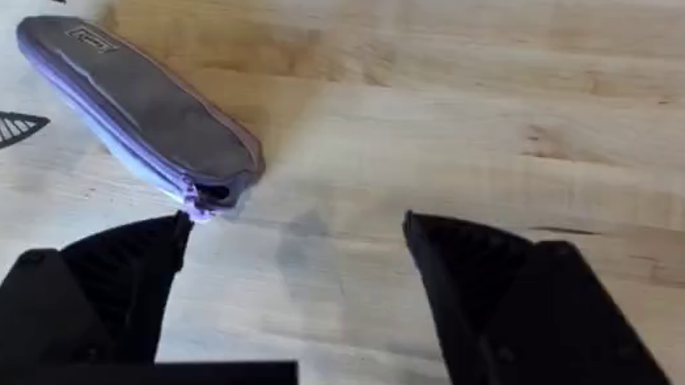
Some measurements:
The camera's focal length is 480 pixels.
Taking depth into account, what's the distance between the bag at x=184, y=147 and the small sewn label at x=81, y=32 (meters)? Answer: 0.140 metres
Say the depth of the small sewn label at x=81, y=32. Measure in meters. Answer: 0.393 metres
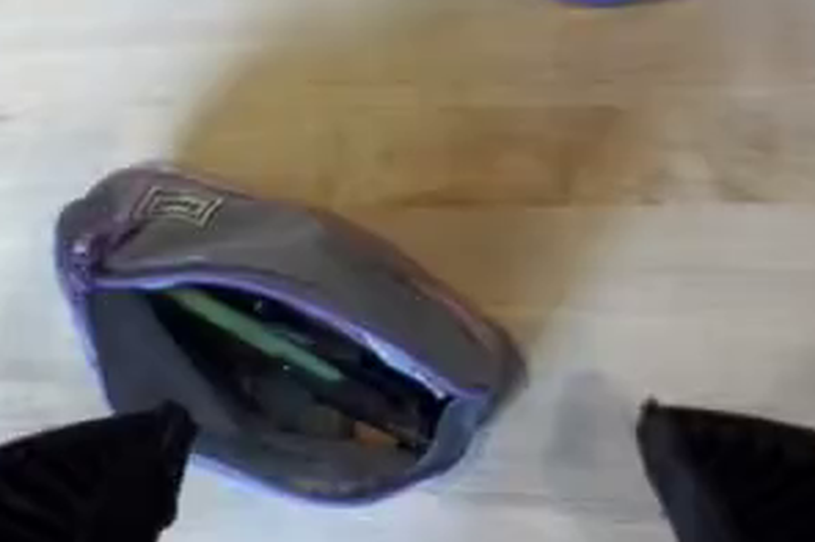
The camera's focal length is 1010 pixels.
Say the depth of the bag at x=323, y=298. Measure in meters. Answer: 0.385 metres
